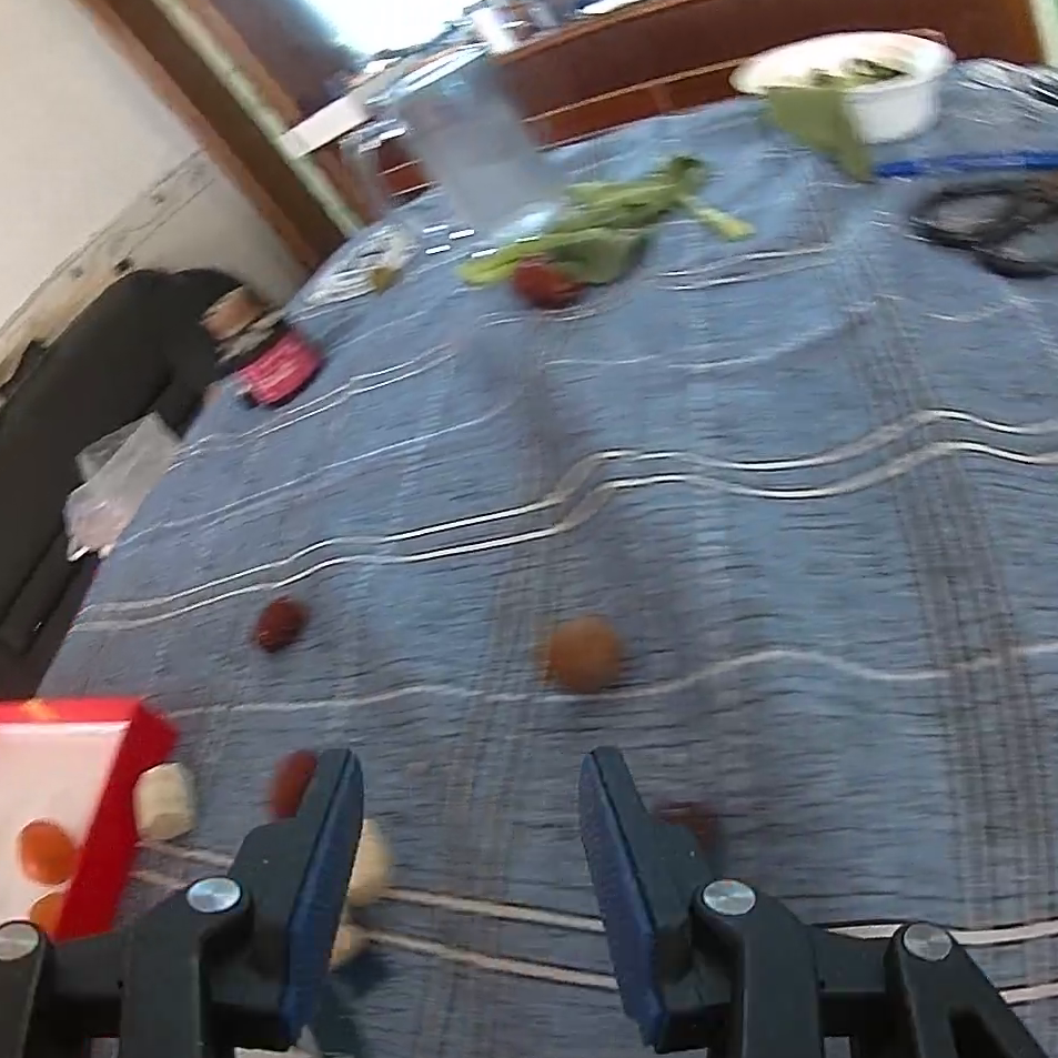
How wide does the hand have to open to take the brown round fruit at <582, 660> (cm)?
approximately 2.4cm
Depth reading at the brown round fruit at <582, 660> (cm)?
approximately 19.8cm
